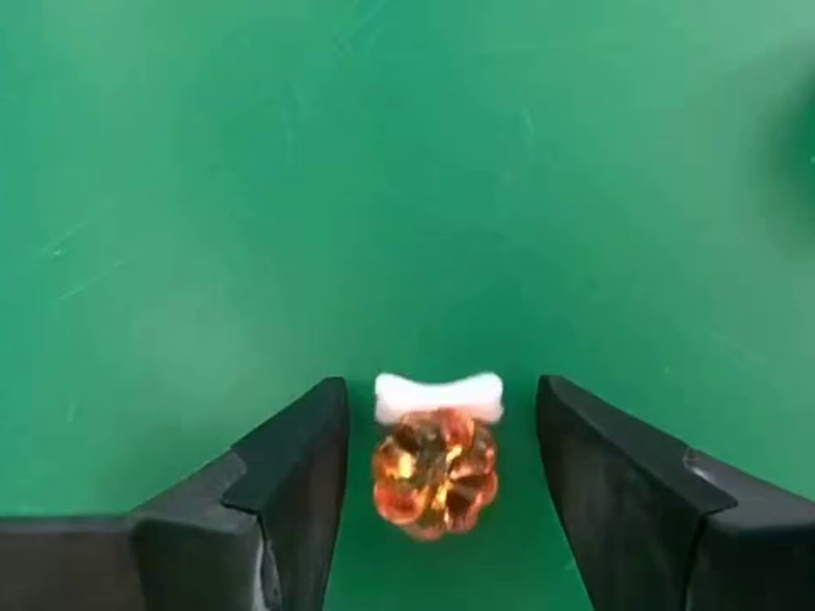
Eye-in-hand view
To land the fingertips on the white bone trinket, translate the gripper 1 mm left, 6 mm up and 5 mm back.
